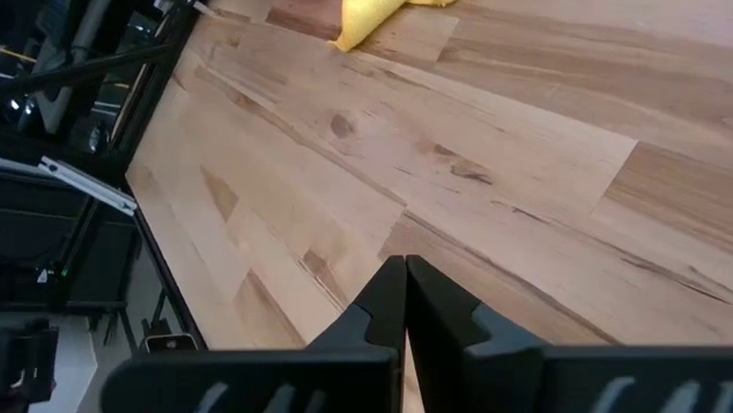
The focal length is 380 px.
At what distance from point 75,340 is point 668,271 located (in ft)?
10.881

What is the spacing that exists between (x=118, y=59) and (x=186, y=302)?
398 millimetres

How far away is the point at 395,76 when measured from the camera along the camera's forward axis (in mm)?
292

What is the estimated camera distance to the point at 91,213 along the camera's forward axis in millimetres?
630

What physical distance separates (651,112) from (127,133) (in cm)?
69.9

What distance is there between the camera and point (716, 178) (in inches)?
6.20

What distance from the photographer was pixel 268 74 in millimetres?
415

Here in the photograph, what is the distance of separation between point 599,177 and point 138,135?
26.54 inches

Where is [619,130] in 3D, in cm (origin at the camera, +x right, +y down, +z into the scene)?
(12.7, -3.8, 18.5)

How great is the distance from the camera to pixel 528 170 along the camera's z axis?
0.209 metres

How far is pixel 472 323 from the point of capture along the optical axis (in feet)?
0.216

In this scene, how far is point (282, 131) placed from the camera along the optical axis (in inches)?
14.59

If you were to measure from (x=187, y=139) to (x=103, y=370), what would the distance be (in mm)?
2686

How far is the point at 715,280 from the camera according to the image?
15.0 centimetres

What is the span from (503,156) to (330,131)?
158mm

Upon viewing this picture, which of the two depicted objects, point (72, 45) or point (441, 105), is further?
point (72, 45)

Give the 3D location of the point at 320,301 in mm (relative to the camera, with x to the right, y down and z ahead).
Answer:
(-35, 72, 285)

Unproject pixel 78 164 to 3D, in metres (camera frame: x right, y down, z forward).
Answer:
(-0.453, -0.066, 0.588)

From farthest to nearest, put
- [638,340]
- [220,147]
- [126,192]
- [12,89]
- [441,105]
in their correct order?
[126,192]
[12,89]
[220,147]
[441,105]
[638,340]

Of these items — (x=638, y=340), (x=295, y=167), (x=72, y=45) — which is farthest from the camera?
(x=72, y=45)

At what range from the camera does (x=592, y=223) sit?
183 mm

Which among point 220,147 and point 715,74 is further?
point 220,147

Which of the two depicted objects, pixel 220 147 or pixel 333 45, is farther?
pixel 220 147
